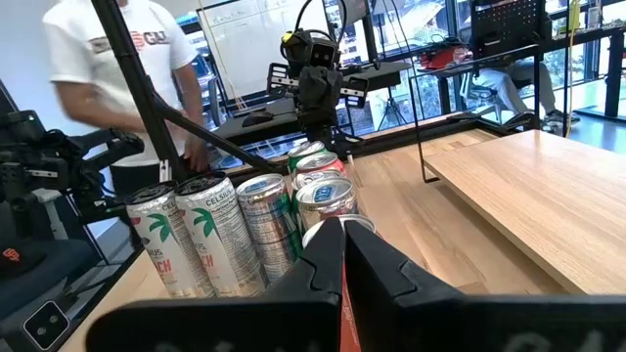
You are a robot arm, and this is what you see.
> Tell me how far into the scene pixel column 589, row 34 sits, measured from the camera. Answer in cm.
I'd estimate 219.7 centimetres.
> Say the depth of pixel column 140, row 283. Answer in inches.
18.7 inches from the camera.
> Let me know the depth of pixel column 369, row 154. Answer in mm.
769 millimetres.
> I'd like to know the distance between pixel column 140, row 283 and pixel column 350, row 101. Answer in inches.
I'd say 18.6 inches.
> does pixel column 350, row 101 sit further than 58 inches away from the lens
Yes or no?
no
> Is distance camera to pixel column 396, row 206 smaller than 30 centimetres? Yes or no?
no
